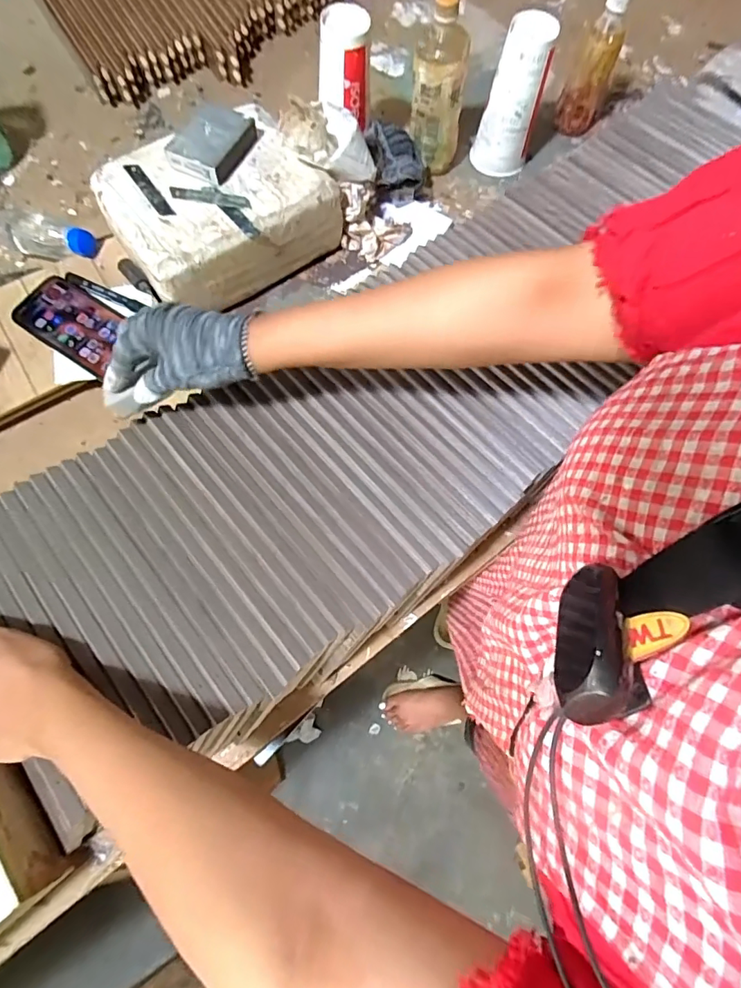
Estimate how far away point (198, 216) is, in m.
0.571
